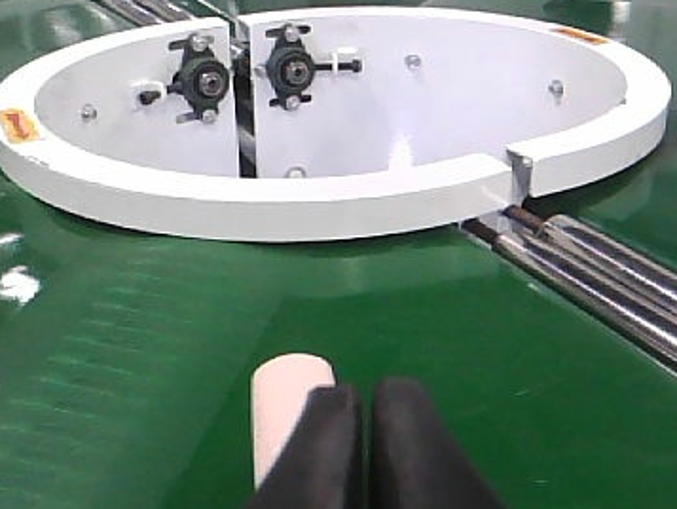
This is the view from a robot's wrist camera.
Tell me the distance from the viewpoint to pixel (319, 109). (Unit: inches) 46.8in
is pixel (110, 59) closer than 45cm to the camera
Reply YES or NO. NO
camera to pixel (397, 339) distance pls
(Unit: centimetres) 56.0cm
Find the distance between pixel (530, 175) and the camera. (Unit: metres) 0.709m
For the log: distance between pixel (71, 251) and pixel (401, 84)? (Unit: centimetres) 61.4cm
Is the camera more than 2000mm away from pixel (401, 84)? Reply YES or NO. NO
